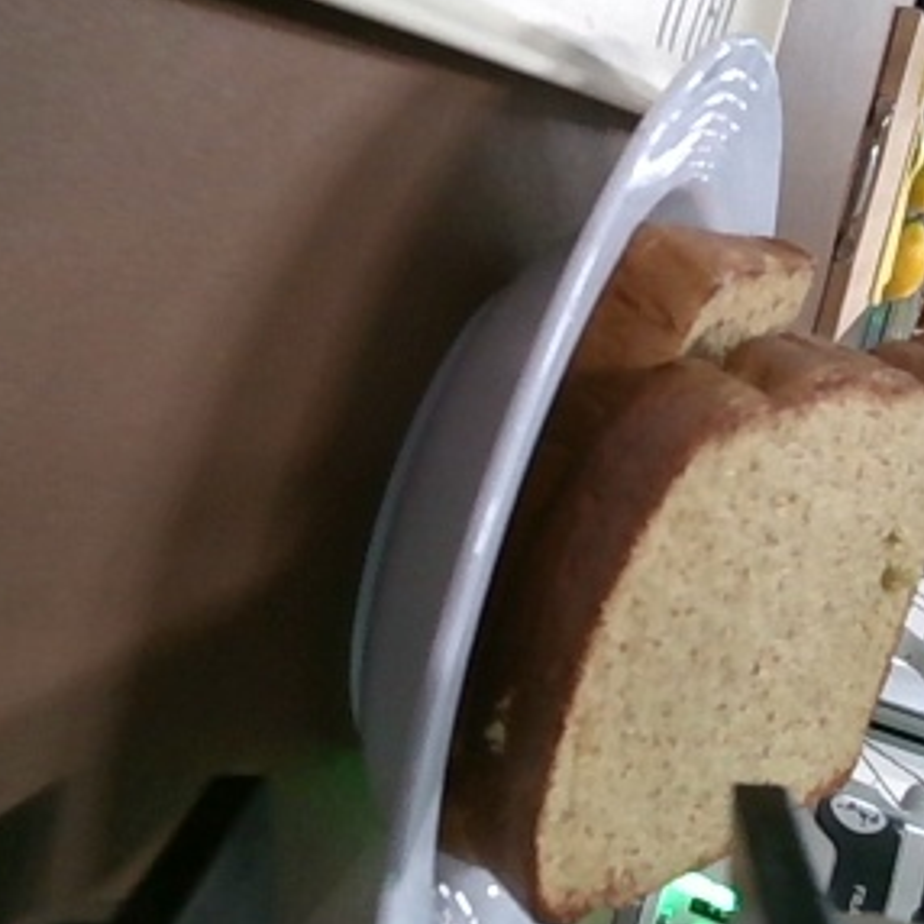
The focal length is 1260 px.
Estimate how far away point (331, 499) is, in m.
0.20
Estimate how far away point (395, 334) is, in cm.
20.1
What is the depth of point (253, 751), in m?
0.19
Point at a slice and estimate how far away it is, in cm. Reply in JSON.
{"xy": [709, 589], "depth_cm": 22.0}
